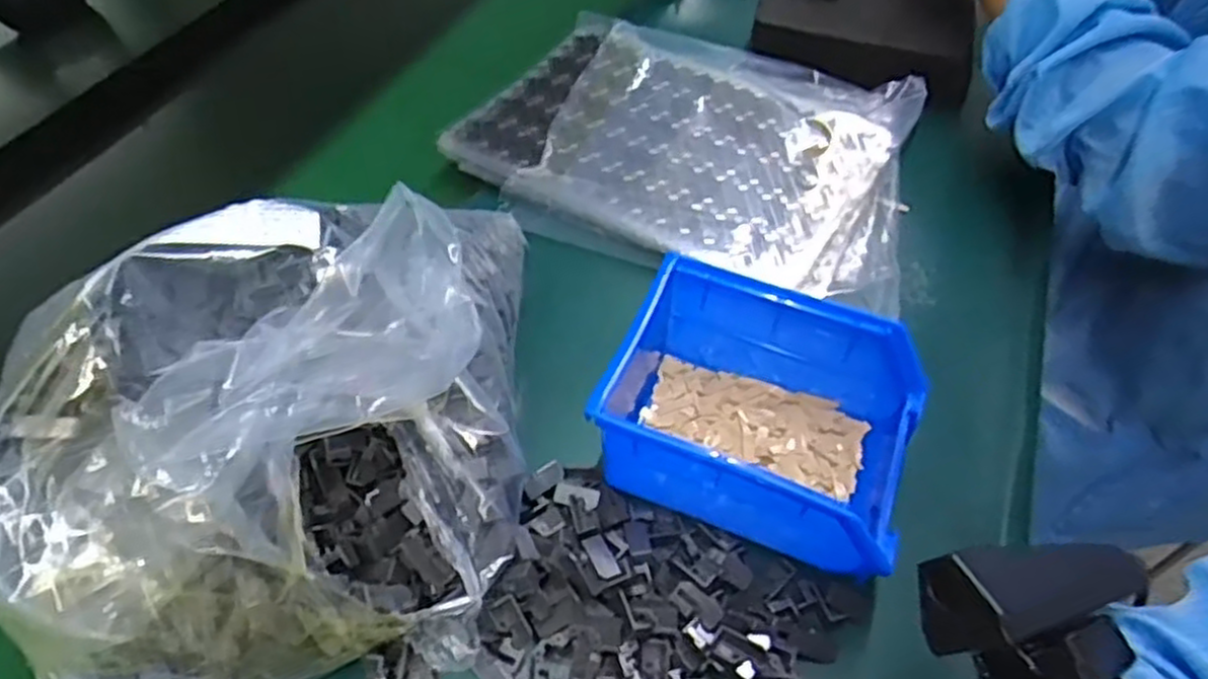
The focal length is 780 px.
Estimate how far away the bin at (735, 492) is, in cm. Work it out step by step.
Endpoints: (604, 372), (904, 463)
Real size ≈ 14.8 cm
Apparent size = √((904 − 604)² + (463 − 372)²) = 313 px
Depth = focal length × real size / apparent size = 780 × 14.8 / 313 = 36.9 cm
